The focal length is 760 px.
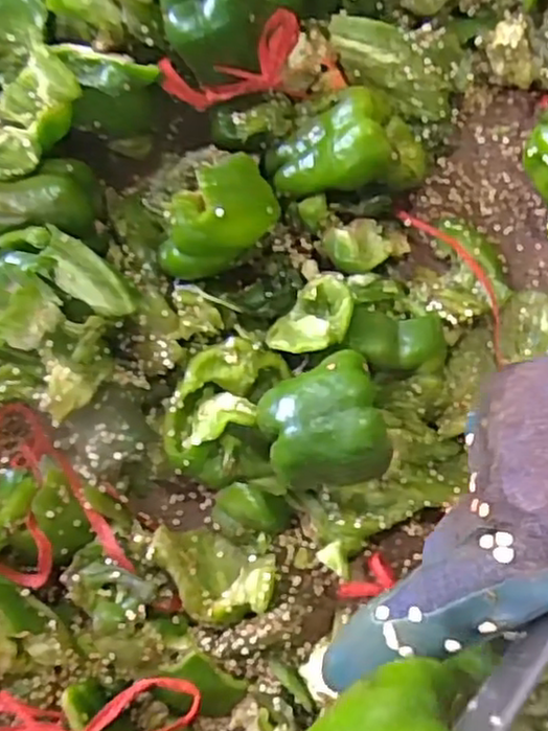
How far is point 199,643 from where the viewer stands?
0.440 meters

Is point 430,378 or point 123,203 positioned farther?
point 123,203

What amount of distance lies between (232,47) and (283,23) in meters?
0.036

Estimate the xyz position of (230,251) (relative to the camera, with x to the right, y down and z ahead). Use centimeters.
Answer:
(-2.7, -7.1, 48.3)

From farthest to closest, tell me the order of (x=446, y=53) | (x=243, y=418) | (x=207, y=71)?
(x=446, y=53) → (x=207, y=71) → (x=243, y=418)

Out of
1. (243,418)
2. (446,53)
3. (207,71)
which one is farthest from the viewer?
(446,53)

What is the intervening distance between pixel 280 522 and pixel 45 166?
26.9 centimetres

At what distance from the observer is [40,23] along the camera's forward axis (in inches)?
19.82

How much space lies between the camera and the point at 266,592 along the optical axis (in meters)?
0.405

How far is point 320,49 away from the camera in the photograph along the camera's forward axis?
540 millimetres

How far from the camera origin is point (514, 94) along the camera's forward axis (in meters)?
0.571

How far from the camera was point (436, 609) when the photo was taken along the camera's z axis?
19.1 cm

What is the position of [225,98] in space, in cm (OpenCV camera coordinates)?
(-3.2, -17.5, 51.5)

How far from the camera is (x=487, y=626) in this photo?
0.617ft

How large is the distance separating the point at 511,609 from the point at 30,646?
1.071ft

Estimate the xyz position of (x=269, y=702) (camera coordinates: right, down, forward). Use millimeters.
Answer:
(-3, 200, 434)

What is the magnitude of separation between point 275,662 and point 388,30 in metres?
0.426

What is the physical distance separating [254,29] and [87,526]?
0.326 meters

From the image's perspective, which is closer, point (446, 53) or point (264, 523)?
point (264, 523)

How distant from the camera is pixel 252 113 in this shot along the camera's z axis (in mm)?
521

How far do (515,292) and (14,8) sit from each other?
373 millimetres

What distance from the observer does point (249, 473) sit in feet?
1.518
